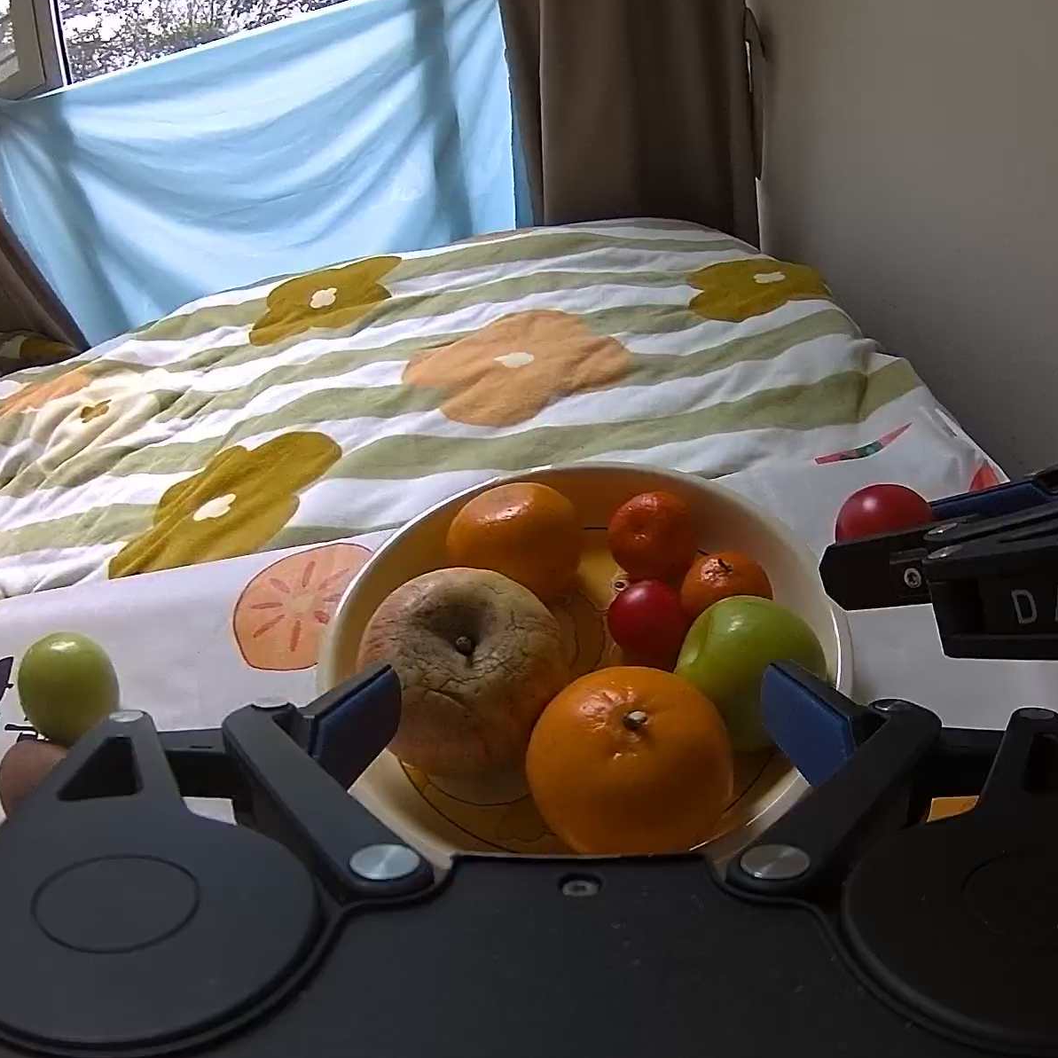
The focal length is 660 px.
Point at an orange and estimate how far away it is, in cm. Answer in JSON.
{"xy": [628, 753], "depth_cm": 17.0}
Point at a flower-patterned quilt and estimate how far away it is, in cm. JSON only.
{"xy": [323, 404], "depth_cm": 79.9}
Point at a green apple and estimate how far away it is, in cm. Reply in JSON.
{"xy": [736, 637], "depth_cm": 21.1}
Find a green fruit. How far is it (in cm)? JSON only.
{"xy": [66, 681], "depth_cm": 22.6}
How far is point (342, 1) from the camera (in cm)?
106.0
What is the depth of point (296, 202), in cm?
131.1
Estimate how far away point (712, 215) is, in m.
1.373
